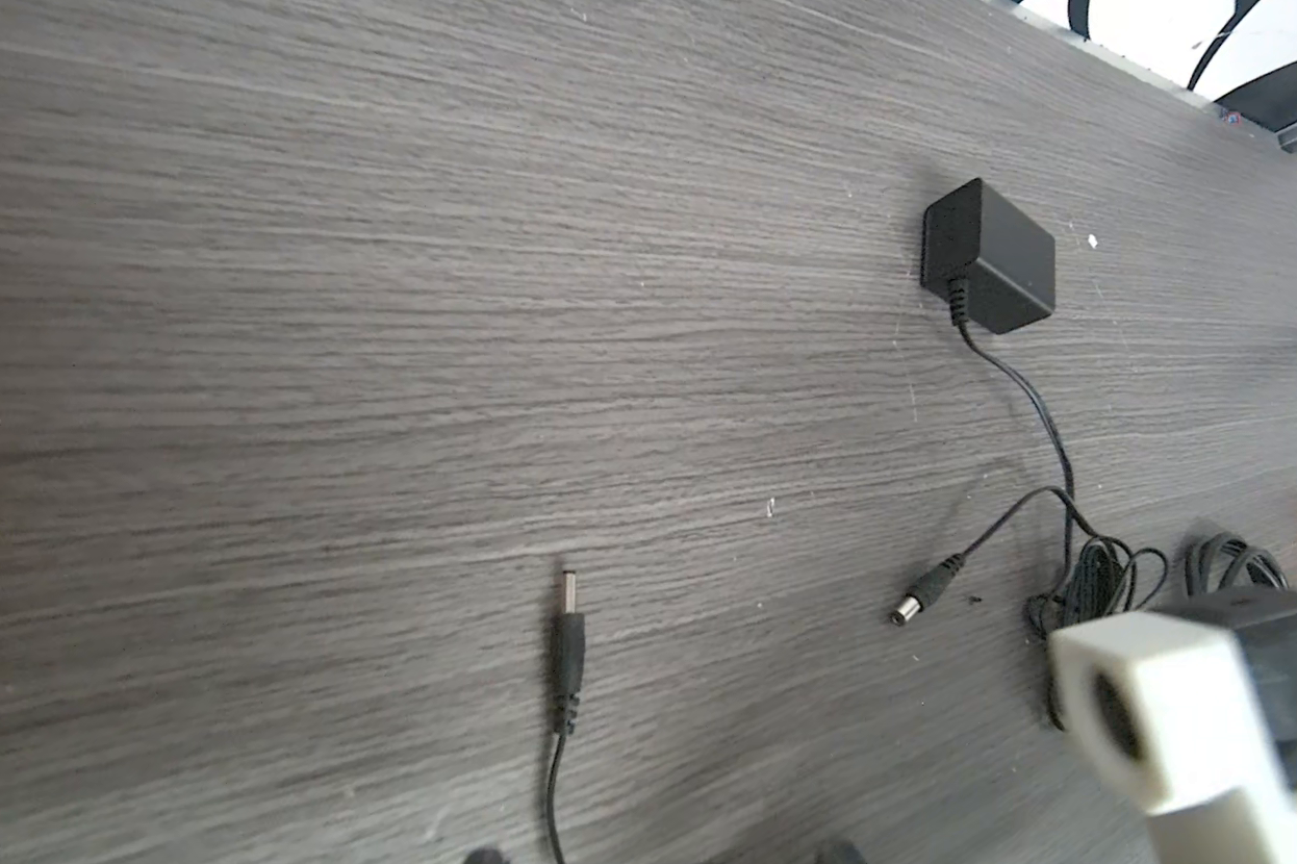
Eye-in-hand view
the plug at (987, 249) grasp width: 0.05 m
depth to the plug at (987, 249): 0.26 m
